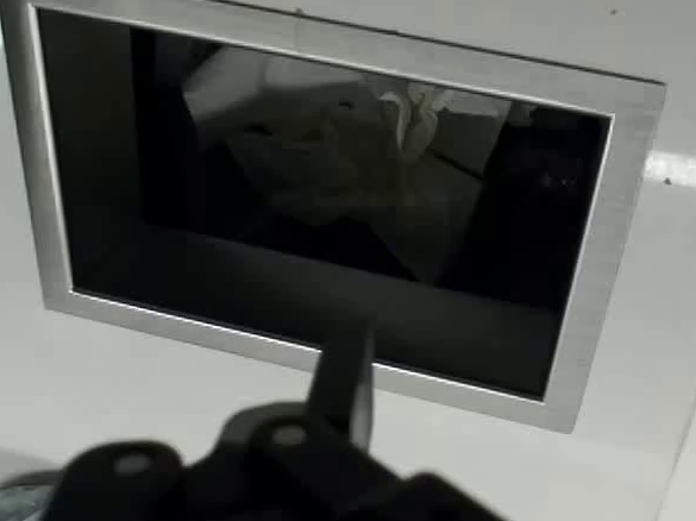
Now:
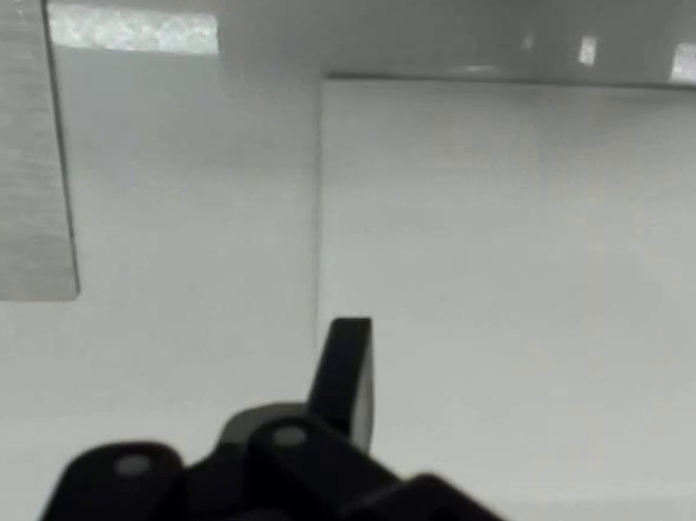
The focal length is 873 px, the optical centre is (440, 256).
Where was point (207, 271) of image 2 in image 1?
[630, 435]
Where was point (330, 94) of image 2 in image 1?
out of view
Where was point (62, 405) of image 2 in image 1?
[545, 472]
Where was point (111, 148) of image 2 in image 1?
[606, 381]
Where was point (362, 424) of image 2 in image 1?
on the gripper
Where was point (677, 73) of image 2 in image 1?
out of view
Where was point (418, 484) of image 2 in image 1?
on the gripper
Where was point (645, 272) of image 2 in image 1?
out of view
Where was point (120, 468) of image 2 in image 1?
on the gripper
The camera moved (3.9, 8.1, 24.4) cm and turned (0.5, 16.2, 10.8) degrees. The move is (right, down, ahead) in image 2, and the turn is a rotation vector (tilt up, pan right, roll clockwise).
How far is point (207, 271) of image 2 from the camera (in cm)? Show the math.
Match in image 1: (630, 435)
Lens distortion: small
With the camera's turn undone = (630, 435) rotated by (-0.5, -16.2, -10.8) degrees = (412, 423)
Parallax in x = 412 − 207 = 205 px
Pixels from centre = 412 − 440 = -28 px
Depth = (focal length × move right − pixels from centre × move ahead) / parallax = (873 × 3.9 − (-28) × 24.4) / 205 = (3404.7 − (-683.2)) / 205 = 4087.9 / 205 = 19.9 cm
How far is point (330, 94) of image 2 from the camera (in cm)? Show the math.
Match in image 1: out of view, so can't triangulate
Depth by eye ≈ 17.9 cm
